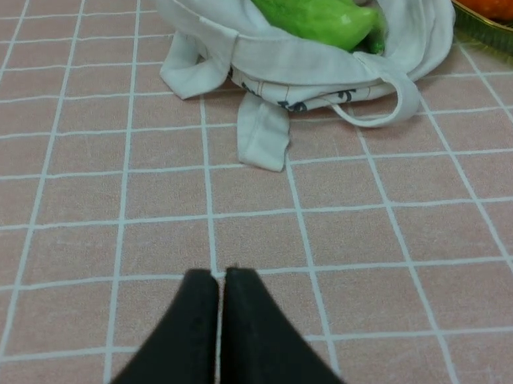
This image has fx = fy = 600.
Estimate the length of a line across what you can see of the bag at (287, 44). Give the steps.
Real size ≈ 18.9 cm
Edges: (171, 44), (451, 44)
Apparent size = 451 − 171 = 280 px
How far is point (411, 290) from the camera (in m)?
0.282
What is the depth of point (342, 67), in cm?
35.0
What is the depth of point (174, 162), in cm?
35.5
